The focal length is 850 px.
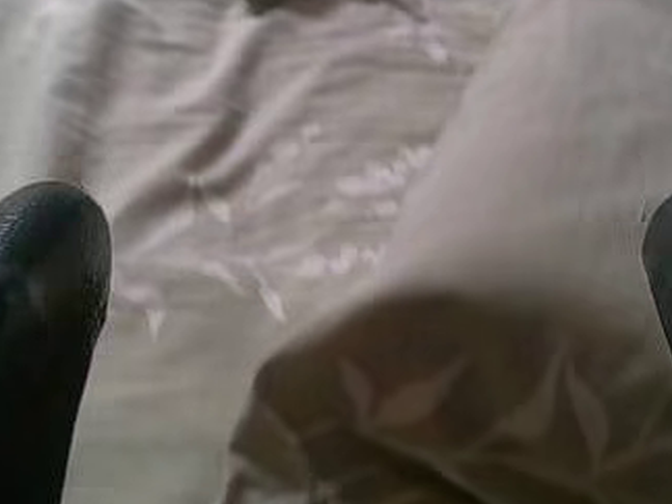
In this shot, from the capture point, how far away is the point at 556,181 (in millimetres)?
313

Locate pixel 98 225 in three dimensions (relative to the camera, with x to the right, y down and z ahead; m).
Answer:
(-0.029, -0.003, 0.101)

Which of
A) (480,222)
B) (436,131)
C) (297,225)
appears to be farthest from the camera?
(436,131)

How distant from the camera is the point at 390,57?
1.800 feet

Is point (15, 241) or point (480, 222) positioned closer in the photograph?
point (15, 241)

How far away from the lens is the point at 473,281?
0.943 ft

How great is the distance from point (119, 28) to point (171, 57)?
1.73 inches

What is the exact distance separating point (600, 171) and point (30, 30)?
389 millimetres

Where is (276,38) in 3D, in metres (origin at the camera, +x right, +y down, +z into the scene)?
(-0.039, -0.143, 0.553)

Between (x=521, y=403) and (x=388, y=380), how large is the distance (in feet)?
0.160

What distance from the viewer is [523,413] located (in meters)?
0.290

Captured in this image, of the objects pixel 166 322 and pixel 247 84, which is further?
pixel 247 84

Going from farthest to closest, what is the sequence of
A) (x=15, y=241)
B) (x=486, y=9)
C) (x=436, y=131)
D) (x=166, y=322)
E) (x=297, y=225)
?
(x=486, y=9), (x=436, y=131), (x=297, y=225), (x=166, y=322), (x=15, y=241)

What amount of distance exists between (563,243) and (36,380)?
0.239m

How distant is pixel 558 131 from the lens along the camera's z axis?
33.3cm

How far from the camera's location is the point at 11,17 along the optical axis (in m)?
0.546

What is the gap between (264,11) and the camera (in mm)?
573

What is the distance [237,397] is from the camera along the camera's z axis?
1.196ft

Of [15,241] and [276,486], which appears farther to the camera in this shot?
[276,486]

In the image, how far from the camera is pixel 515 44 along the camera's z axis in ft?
1.338

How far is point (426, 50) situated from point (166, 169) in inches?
7.95

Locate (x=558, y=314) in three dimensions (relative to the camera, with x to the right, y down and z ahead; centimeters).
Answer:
(7.3, 2.0, 27.8)

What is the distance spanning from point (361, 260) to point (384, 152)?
8.6 cm
